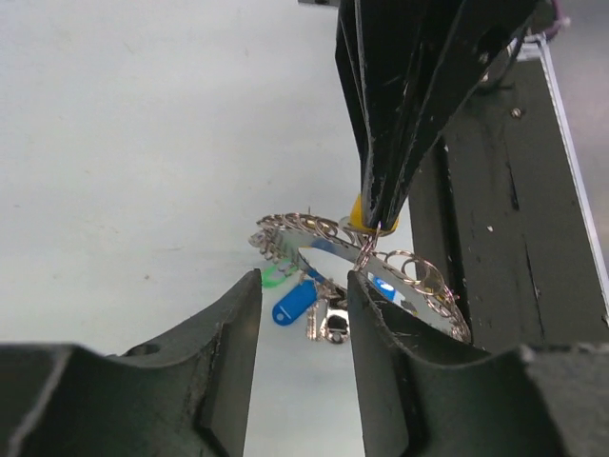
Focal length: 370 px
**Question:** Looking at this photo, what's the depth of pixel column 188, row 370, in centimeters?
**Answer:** Somewhere near 5.7 centimeters.

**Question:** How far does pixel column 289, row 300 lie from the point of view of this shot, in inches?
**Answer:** That's 13.1 inches.

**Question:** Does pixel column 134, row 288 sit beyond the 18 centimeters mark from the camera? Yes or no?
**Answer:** yes

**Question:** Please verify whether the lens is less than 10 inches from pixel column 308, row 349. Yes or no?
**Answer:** no

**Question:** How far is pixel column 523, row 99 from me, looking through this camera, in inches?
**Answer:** Estimated at 15.3 inches.

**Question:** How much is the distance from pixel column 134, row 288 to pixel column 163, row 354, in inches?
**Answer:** Roughly 12.4 inches in a straight line.

